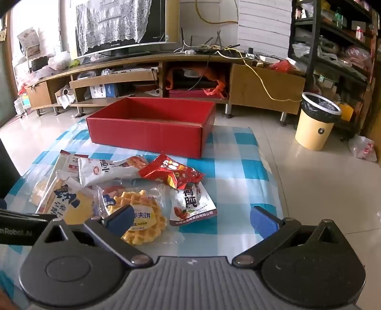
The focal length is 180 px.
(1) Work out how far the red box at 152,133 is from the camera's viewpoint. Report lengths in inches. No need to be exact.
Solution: 13 inches.
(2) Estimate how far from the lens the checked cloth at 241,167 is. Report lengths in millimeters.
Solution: 338 millimeters.
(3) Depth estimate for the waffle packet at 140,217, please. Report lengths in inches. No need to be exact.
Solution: 8 inches.
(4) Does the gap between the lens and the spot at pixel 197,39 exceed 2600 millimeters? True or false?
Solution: False.
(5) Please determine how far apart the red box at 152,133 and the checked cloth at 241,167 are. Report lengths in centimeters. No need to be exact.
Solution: 18 centimeters.
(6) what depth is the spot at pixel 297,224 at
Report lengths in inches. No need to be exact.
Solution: 3 inches.
